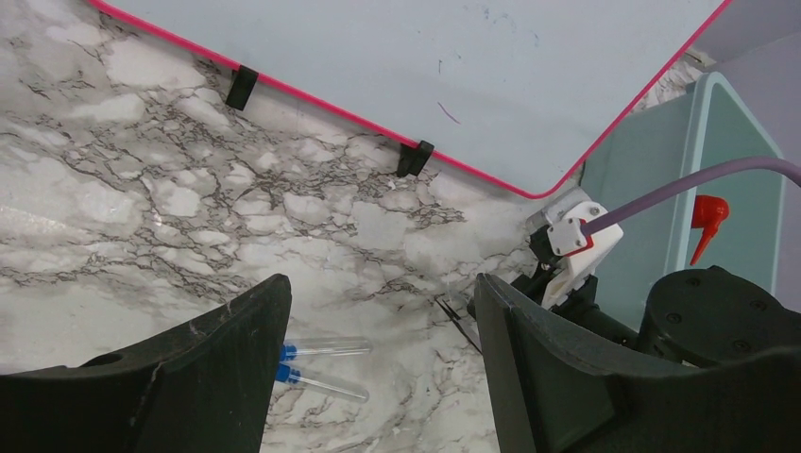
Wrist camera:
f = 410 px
the pale teal plastic bin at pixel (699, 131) camera range (centimetres): 38.8
the pale teal plastic bin left-right relation to gripper: right
the whiteboard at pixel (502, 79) side relative to gripper (left/right): right
